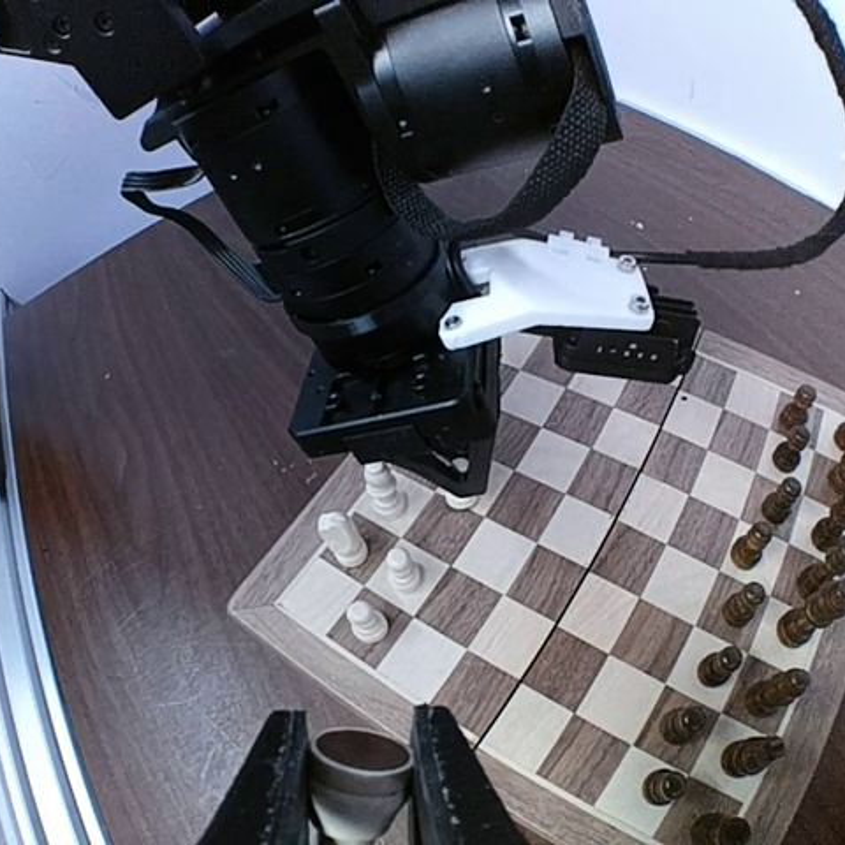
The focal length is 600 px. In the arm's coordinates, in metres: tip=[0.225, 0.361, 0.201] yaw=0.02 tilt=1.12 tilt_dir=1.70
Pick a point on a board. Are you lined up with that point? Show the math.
Board: at (560, 624)
Going straight down, the gripper lands at: (358, 737)
Offset right in the image ~ 0.055 m
Offset up in the image ~ 0.069 m
Image right, in the arm's axes = (cos(yaw), sin(yaw)) = (cos(0.02), sin(0.02)) = (1.000, 0.020)
Image up, in the arm's axes = (-sin(yaw), cos(yaw)) = (-0.020, 1.000)
Move = offset right * image right + offset up * image up = 0.055 * (1.000, 0.020) + 0.069 * (-0.020, 1.000) = (0.054, 0.070) m
Target = tip + move = (0.225, 0.361) + (0.054, 0.070) = (0.279, 0.431) m
Distance to move = sqrt(0.054**2 + 0.070**2) = 0.088 m
Lined up (within 0.02 m)? 0.088 >= 0.02, so no
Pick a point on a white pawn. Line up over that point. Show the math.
White pawn: at (368, 624)
Going straight down, the gripper lands at: (358, 737)
Offset right in the image ~ -0.029 m
Offset up in the image ~ 0.076 m
Image right, in the arm's axes = (cos(yaw), sin(yaw)) = (cos(0.02), sin(0.02)) = (1.000, 0.020)
Image up, in the arm's axes = (-sin(yaw), cos(yaw)) = (-0.020, 1.000)
Move = offset right * image right + offset up * image up = -0.029 * (1.000, 0.020) + 0.076 * (-0.020, 1.000) = (-0.031, 0.075) m
Target = tip + move = (0.225, 0.361) + (-0.031, 0.075) = (0.194, 0.436) m
Distance to move = sqrt((-0.031)**2 + 0.075**2) = 0.081 m
Lined up already (within 0.02 m)? 0.081 >= 0.02, so no
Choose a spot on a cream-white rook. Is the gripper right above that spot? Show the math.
Cream-white rook: at (388, 500)
Going straight down, the gripper lands at: (358, 737)
Offset right in the image ~ -0.018 m (as if seen from straight overhead; perspective puts the point's pixel right of the landing spot)
Offset up in the image ~ 0.140 m
Image right, in the arm's axes = (cos(yaw), sin(yaw)) = (cos(0.02), sin(0.02)) = (1.000, 0.020)
Image up, in the arm's axes = (-sin(yaw), cos(yaw)) = (-0.020, 1.000)
Move = offset right * image right + offset up * image up = -0.018 * (1.000, 0.020) + 0.140 * (-0.020, 1.000) = (-0.021, 0.140) m
Target = tip + move = (0.225, 0.361) + (-0.021, 0.140) = (0.204, 0.501) m
Distance to move = sqrt((-0.021)**2 + 0.140**2) = 0.142 m
Lined up (within 0.02 m)? 0.142 >= 0.02, so no
